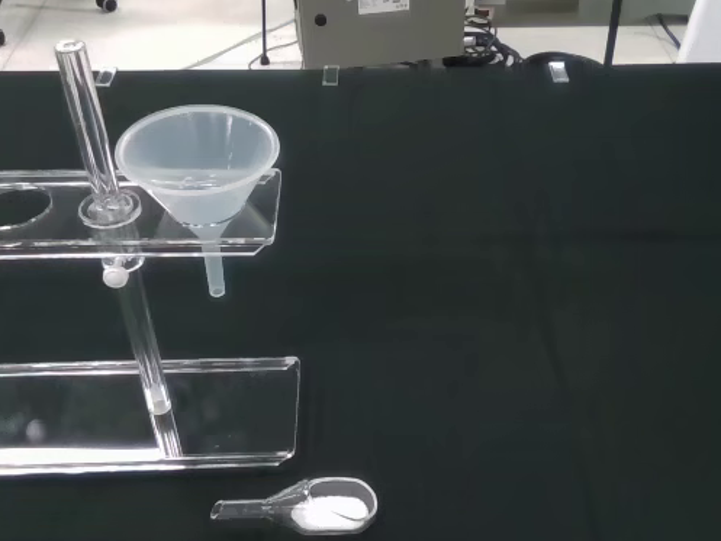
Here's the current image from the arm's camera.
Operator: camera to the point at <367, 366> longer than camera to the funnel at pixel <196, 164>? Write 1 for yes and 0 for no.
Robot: 1
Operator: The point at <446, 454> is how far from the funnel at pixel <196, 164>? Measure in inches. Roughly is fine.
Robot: ~10 in
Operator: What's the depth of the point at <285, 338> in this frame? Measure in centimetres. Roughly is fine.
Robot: ~71 cm
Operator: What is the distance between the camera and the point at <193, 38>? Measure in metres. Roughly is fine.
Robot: ~2.59 m
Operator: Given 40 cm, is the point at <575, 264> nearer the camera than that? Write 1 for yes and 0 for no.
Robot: 0
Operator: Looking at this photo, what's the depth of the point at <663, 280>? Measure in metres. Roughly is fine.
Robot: ~0.76 m
